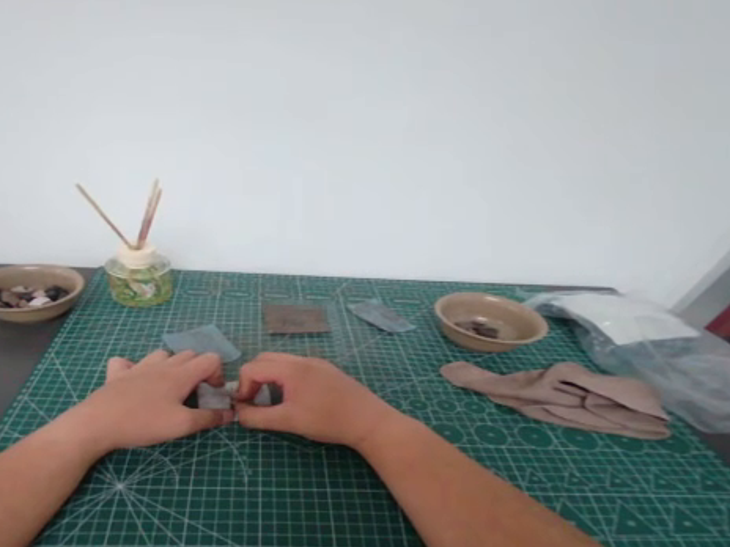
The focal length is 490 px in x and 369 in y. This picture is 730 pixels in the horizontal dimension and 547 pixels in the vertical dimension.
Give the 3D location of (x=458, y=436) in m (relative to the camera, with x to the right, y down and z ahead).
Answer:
(0.078, 0.181, 0.408)

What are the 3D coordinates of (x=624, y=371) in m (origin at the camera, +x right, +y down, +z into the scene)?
(0.247, 0.131, 0.519)

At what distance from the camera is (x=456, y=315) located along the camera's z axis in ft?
1.885

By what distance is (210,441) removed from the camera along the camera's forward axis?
1.140 feet

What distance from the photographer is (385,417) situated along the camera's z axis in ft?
1.143

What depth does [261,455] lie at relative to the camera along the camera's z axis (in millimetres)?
346

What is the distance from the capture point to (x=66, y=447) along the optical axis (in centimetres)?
26.7

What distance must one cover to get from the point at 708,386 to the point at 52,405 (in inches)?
23.86

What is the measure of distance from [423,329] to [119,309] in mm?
340

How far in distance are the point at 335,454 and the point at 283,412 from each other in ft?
0.216

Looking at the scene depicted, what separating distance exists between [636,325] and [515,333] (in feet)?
0.372

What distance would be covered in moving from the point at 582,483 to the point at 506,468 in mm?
57

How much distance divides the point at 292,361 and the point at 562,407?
249mm

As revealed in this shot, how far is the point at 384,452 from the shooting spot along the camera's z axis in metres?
0.328

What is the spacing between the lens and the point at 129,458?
1.043 feet

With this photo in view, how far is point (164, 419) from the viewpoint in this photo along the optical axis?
309 mm

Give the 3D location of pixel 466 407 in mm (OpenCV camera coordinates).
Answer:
(91, 161, 447)

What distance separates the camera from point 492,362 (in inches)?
20.90
